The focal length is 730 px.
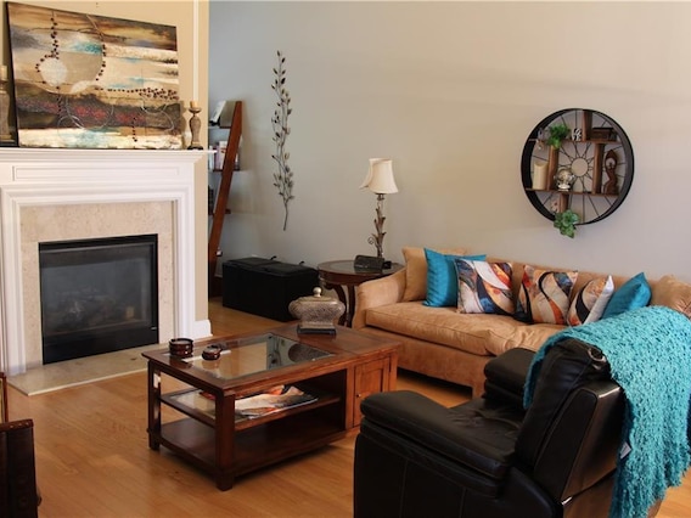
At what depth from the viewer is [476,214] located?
16.7 ft

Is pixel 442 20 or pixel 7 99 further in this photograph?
pixel 442 20

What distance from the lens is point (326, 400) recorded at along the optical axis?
3.41 m

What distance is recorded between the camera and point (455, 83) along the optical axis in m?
5.14

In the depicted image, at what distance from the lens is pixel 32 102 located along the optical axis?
4248mm

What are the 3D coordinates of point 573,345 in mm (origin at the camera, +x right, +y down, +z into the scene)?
(649, 247, 2059)

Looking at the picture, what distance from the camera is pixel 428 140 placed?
534cm

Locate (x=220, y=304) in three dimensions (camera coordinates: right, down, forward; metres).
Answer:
(-1.13, 0.41, 6.56)

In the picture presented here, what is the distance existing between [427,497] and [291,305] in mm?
1526

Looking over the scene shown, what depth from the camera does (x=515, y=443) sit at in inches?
87.0

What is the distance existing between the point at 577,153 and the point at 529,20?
940mm

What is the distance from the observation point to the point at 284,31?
250 inches

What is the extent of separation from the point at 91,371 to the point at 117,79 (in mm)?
1846

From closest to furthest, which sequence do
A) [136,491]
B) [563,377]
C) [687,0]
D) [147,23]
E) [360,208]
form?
[563,377] < [136,491] < [687,0] < [147,23] < [360,208]

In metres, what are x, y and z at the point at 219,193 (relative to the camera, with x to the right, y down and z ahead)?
(-1.18, -0.61, 6.79)

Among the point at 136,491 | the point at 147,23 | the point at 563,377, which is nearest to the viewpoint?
the point at 563,377

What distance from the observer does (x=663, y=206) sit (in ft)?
13.8

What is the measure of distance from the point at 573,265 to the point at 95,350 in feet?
10.4

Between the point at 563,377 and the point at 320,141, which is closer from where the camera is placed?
the point at 563,377

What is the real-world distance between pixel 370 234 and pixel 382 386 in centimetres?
242

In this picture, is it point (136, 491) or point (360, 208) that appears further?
point (360, 208)

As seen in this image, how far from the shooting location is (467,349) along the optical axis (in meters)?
4.15

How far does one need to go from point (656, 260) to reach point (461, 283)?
1152 mm
